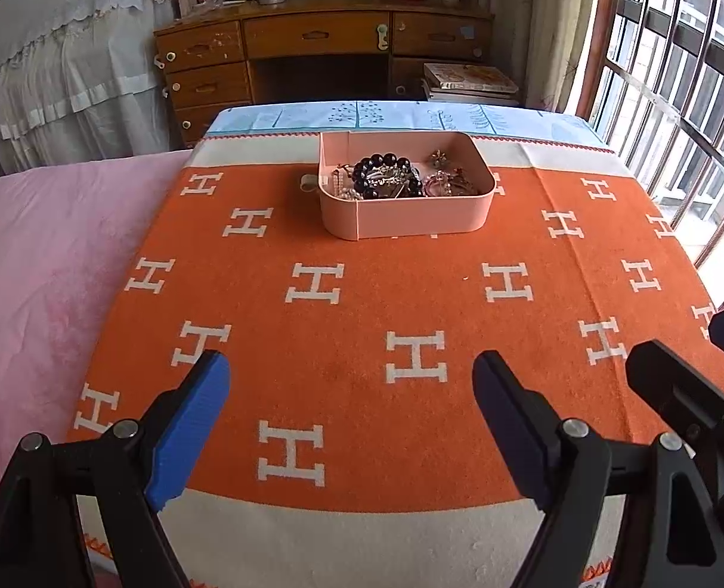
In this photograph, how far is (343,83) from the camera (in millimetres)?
1357

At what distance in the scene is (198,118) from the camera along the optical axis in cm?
120.1

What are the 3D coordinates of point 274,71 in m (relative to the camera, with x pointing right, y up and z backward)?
(-0.347, 0.866, -1.219)

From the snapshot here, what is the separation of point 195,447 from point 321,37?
1248 millimetres

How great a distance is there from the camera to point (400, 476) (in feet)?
0.743

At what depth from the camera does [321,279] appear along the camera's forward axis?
0.328 m

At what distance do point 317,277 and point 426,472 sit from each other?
190mm

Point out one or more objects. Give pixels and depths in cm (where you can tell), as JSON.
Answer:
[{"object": "orange blanket", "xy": [362, 305], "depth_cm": 31.0}, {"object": "dark bead bracelet", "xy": [386, 174]}, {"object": "pink open box", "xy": [404, 218], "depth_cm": 34.0}]

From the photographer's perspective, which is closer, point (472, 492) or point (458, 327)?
point (472, 492)

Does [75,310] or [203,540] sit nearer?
[203,540]

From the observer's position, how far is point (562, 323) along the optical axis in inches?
11.52

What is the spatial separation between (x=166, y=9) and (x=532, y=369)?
1668 mm

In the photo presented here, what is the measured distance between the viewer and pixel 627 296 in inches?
12.00

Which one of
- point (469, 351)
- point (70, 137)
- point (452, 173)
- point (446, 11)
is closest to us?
point (469, 351)

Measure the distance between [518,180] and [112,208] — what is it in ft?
2.332

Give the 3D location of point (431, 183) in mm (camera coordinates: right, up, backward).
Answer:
(78, 122, -392)

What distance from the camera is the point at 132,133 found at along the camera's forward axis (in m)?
1.112

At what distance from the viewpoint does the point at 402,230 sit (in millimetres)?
353
